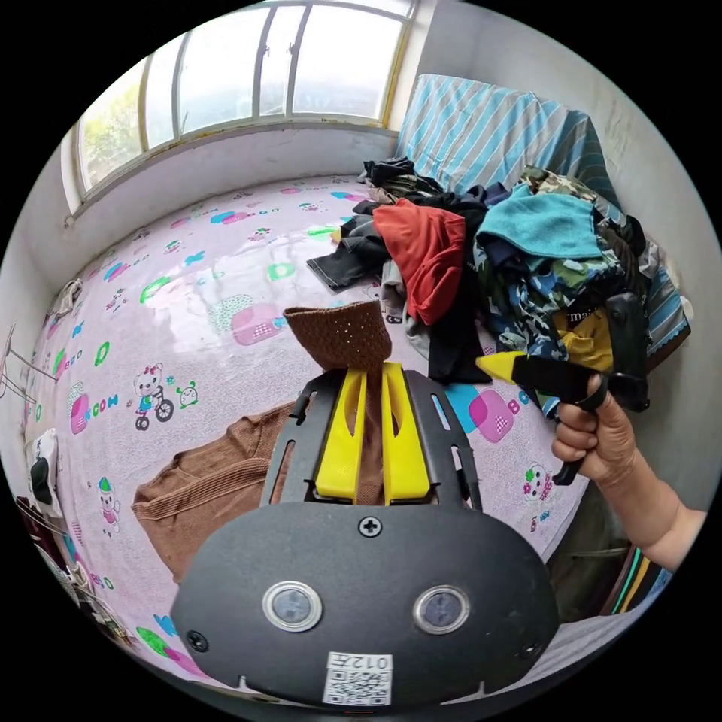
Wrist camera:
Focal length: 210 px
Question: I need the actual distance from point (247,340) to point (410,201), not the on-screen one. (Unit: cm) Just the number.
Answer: 65.3

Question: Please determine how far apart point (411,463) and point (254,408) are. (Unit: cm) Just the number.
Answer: 40.6

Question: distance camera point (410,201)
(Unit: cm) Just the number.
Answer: 56.1

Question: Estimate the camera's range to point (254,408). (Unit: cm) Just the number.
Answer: 39.5

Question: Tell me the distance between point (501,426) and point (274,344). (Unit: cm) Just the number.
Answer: 59.3

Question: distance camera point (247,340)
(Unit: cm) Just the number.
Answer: 46.9

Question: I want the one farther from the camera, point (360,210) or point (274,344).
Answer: point (360,210)

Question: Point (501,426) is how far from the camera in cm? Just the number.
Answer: 45.5

